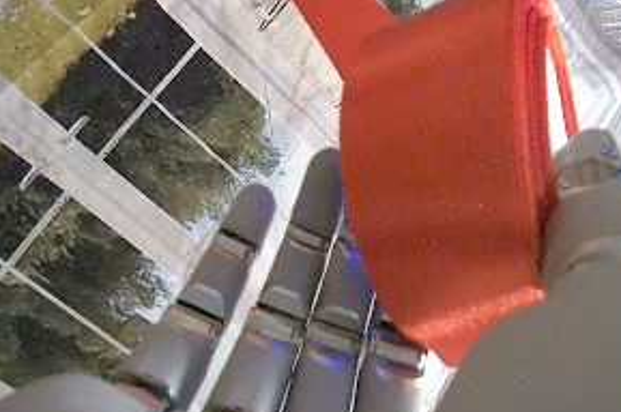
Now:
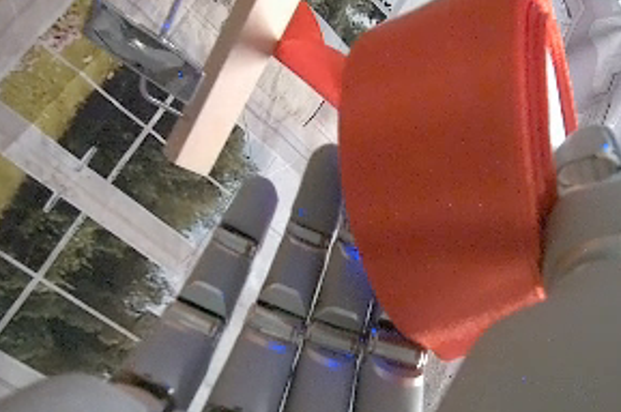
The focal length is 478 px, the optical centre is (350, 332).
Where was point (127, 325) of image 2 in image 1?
[111, 329]
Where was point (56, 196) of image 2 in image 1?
[36, 171]
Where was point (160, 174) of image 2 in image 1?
[162, 153]
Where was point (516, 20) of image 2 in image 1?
moved
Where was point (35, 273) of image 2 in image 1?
[4, 261]
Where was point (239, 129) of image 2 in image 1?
[259, 106]
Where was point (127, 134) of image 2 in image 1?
[126, 103]
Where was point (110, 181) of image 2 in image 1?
[102, 157]
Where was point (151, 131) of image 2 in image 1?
[154, 102]
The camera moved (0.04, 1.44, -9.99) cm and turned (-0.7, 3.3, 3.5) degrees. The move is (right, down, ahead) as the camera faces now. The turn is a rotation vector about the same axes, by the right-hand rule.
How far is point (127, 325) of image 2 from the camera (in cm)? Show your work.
Match in image 1: (111, 329)
Lens distortion: small
With the camera's turn undone = (111, 329) rotated by (0.7, -3.3, -3.5) degrees = (76, 339)
Parallax in x = 76 - 127 = -51 px
Pixels from centre = 76 - 350 = -274 px
Depth = (focal length * move right - pixels from centre * move ahead) / parallax = (478 * 0.04 - (-274) * (-9.99)) / (-51) = (19.12 - 2737.26) / (-51) = -2718.14 / (-51) = 53.3 cm
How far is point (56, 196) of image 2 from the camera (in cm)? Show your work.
Match in image 1: (36, 171)
Lens distortion: small, but non-square pixels can throw off triangulation
Estimated depth: about 50.2 cm
